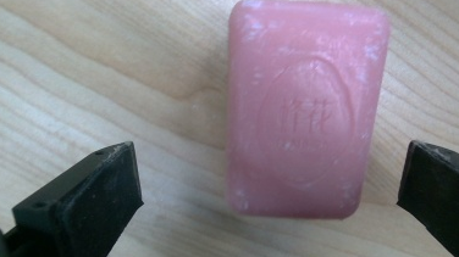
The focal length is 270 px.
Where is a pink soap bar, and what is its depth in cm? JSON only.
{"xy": [308, 46], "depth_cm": 8.2}
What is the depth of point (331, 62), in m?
0.08
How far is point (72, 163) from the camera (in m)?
0.12
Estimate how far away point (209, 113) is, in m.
0.12
